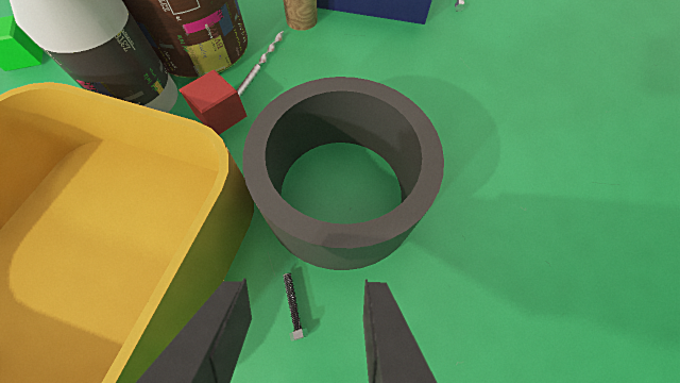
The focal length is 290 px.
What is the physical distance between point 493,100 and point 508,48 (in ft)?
0.21

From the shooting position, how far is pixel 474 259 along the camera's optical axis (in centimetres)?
16.9

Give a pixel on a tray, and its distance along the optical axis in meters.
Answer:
[106,232], 0.169 meters

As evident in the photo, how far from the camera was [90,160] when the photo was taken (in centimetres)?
18.9

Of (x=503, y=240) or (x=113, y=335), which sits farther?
(x=503, y=240)

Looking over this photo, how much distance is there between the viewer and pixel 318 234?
124 millimetres

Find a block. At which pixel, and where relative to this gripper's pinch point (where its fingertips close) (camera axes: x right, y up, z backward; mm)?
(214, 101), offset (-67, 90, -88)

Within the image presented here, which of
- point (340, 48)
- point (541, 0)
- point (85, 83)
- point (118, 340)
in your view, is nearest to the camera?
point (118, 340)

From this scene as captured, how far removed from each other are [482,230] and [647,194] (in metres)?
0.12

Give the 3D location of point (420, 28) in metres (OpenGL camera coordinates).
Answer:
(0.070, 0.142, -0.256)

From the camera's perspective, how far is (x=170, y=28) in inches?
7.25

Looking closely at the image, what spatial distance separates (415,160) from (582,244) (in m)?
0.12

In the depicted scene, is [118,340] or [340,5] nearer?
[118,340]

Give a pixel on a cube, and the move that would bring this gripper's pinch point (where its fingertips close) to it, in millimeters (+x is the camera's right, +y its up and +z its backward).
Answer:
[17, 47], offset (-222, 139, -118)

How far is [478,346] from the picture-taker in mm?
150

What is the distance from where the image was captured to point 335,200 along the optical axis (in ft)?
0.60

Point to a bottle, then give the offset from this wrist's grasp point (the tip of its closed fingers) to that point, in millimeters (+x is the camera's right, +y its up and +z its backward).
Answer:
[99,48], offset (-117, 111, -61)

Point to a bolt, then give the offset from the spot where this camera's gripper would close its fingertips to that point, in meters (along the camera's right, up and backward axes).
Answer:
(293, 309), offset (-0.013, -0.025, -0.056)

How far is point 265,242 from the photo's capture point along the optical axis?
171 millimetres

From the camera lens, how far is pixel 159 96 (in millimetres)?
199

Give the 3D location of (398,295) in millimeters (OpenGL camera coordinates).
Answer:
(32, -56, -160)

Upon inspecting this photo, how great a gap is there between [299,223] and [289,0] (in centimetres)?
19.6
